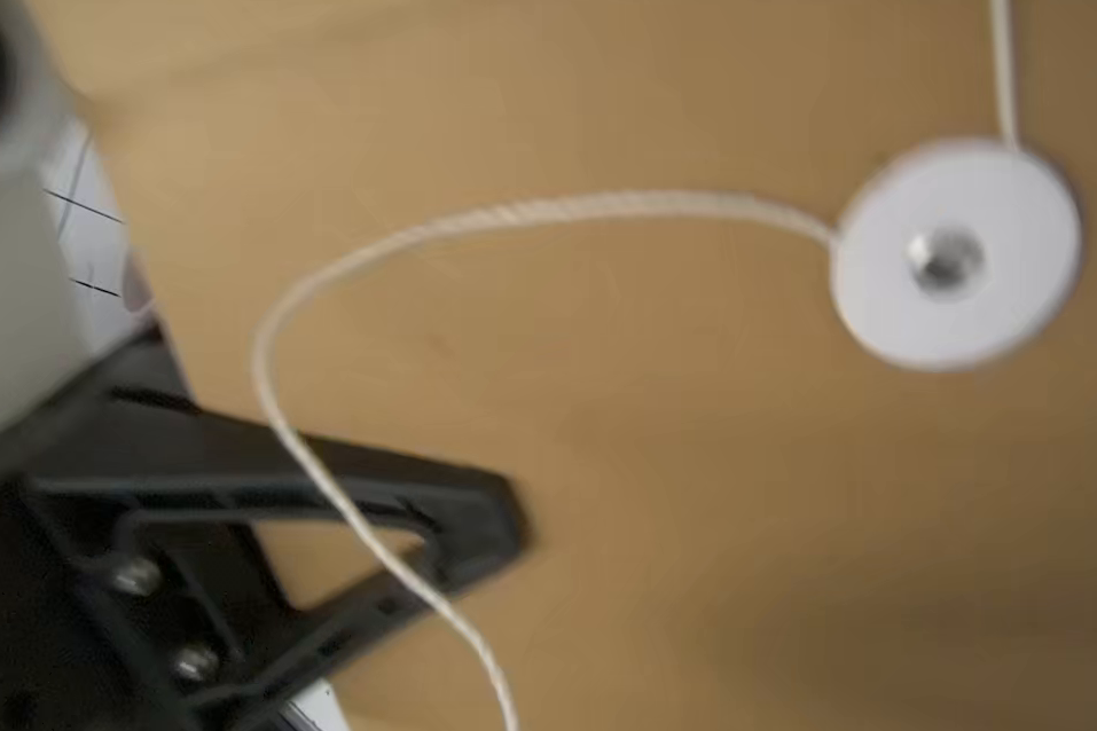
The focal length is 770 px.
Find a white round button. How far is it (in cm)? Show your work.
Location: (958, 251)
Endpoints: (956, 140), (956, 368)
Size in the image = 368 - 140 = 228 px
Physical size ~ 2.5 cm
Depth = focal length * physical size / size in the image = 770 * 2.5 / 228 = 8.4 cm
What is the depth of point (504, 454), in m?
0.12
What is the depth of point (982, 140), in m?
0.09
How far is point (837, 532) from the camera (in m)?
0.12
